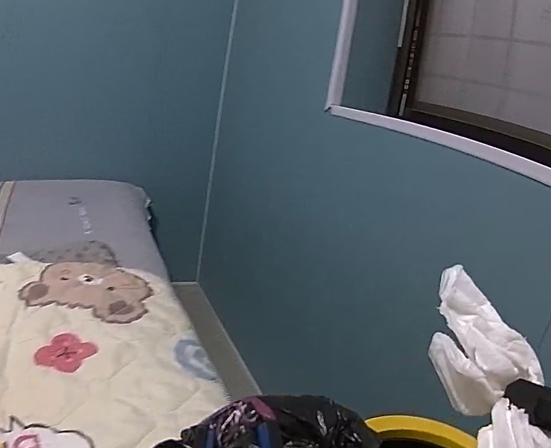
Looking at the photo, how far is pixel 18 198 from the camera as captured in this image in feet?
4.141

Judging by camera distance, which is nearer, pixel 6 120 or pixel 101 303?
pixel 101 303

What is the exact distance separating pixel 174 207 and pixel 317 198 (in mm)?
906

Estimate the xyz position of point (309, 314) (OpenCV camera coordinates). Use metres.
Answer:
(0.085, 0.219, 1.063)

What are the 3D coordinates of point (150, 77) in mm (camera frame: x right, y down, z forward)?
(-460, -586, 1592)

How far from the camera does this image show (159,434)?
41.7 centimetres

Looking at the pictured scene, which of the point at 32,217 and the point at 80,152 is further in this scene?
the point at 80,152

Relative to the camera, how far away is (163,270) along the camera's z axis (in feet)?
3.122

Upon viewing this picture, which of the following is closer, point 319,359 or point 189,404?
point 189,404

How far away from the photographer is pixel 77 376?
18.75 inches

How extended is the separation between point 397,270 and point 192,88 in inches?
47.60

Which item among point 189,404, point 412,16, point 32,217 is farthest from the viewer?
point 32,217

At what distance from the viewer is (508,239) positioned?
57.1 cm

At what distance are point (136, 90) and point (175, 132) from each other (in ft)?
0.767

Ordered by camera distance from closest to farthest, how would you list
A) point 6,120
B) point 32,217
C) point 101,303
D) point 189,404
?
point 189,404 < point 101,303 < point 32,217 < point 6,120

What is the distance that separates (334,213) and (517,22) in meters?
0.606

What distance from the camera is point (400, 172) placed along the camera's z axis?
0.797 meters

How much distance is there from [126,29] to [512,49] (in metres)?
1.310

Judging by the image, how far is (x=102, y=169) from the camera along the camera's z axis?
1632 millimetres

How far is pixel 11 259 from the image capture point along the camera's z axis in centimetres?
73.6

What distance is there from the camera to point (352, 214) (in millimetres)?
929

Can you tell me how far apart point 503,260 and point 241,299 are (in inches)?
40.34

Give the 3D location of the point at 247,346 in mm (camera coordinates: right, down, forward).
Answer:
(-92, 404, 1406)
